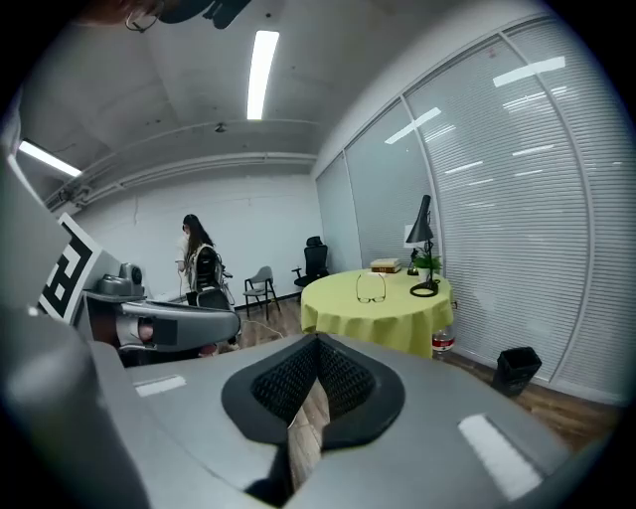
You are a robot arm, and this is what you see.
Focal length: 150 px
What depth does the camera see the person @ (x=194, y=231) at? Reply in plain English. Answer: About 1.13 metres from the camera.
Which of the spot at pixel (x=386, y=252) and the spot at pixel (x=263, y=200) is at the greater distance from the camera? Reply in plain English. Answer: The spot at pixel (x=263, y=200), I'd say.
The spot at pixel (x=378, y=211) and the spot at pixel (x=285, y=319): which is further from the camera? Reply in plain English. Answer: The spot at pixel (x=285, y=319) is further.
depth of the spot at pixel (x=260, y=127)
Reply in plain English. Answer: It's about 2.21 metres away.
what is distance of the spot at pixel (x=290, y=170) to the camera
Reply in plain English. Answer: Approximately 2.97 metres.
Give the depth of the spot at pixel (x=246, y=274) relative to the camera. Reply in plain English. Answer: Depth: 2.66 metres.
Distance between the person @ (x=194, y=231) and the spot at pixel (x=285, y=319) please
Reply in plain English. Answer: My estimate is 1.68 metres.
